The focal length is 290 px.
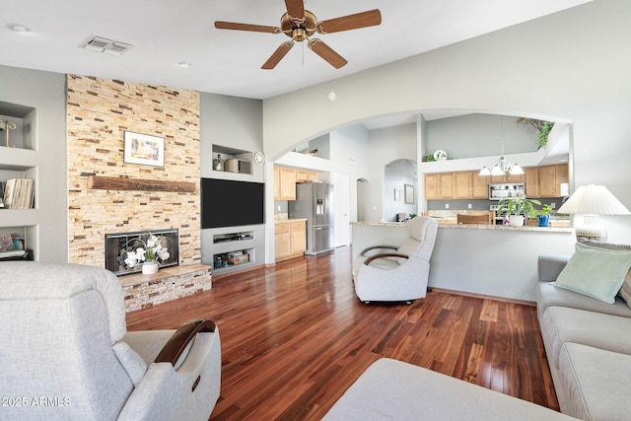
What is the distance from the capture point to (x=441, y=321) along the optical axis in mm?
2928

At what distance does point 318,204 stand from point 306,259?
4.75 ft

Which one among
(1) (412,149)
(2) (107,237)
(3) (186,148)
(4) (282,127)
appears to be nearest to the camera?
(2) (107,237)

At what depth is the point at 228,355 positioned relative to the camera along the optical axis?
2305 mm

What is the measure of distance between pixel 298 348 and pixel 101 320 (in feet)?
5.90

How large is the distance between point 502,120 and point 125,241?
8.40 metres

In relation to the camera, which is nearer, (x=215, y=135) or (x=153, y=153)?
(x=153, y=153)

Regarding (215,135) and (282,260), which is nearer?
(215,135)

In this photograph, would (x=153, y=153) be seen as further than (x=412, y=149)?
No

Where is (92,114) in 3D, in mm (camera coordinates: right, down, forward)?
(-2790, -1195, 3607)

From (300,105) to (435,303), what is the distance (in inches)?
151

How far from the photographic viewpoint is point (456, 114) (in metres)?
7.70

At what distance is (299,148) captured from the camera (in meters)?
8.52

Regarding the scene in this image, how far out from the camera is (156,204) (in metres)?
4.19

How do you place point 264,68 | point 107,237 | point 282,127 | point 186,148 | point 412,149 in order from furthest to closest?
point 412,149, point 282,127, point 186,148, point 107,237, point 264,68

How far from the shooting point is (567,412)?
134 cm

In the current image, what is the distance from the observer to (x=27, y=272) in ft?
2.78

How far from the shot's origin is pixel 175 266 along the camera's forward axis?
4.30 meters

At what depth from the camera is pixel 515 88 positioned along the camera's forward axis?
3.43m

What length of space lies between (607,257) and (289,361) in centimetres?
258

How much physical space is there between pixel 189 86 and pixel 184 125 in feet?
1.95

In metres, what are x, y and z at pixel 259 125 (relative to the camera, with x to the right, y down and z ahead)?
(-1.09, -1.66, 5.66)

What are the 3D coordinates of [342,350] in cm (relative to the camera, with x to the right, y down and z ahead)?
(22, 115, 237)
